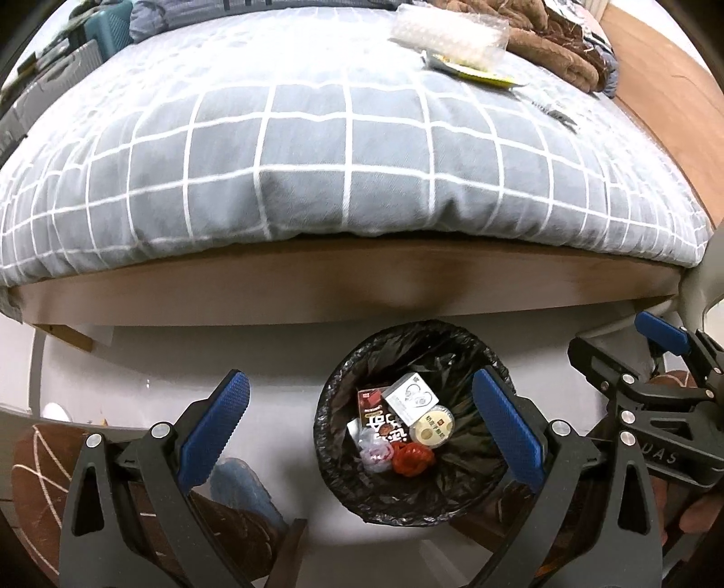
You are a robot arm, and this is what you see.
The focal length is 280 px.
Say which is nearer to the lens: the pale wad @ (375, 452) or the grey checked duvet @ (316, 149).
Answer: The grey checked duvet
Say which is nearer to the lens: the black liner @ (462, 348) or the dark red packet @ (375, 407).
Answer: The black liner
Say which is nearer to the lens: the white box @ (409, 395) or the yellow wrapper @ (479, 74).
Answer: The yellow wrapper
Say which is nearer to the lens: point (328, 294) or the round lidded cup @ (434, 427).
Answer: Point (328, 294)
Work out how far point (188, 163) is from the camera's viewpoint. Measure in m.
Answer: ~0.129 m
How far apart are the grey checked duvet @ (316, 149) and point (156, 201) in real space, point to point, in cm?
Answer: ~10.6 cm
